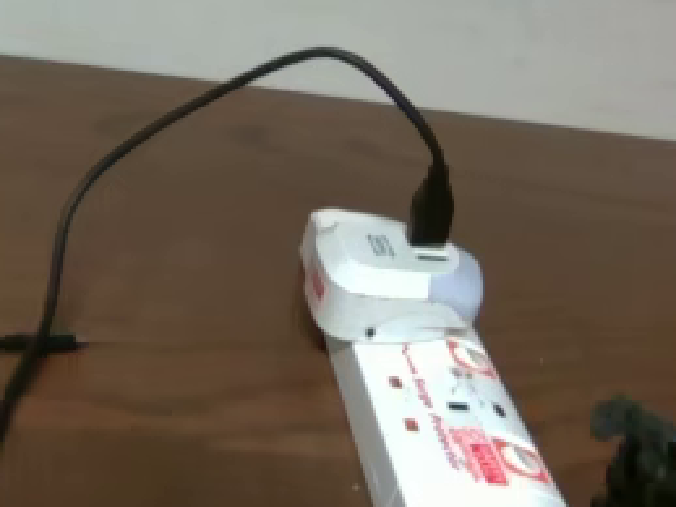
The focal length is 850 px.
Input: Which would the camera see as farther away: pixel 630,163 or pixel 241,158? Answer in a sentence.
Output: The farther one is pixel 630,163.
Input: Depth check: is pixel 596,66 in front of pixel 640,246 from the camera's point of view?
Output: No
Input: Depth comparison between pixel 458,482 and pixel 536,369: which is farther? Answer in a sentence.
Output: I think pixel 536,369.
